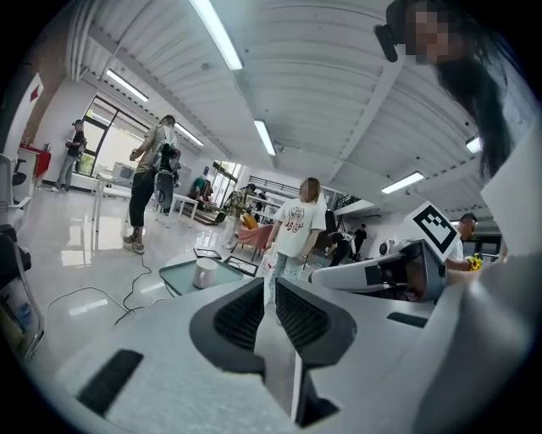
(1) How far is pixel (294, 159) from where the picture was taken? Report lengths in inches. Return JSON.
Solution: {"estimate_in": 140.6}
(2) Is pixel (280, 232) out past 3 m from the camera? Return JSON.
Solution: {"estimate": false}
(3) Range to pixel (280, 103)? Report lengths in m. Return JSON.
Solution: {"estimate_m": 1.757}
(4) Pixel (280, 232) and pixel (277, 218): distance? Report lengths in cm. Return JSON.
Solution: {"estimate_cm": 16.3}
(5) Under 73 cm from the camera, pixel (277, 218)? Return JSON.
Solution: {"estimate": false}
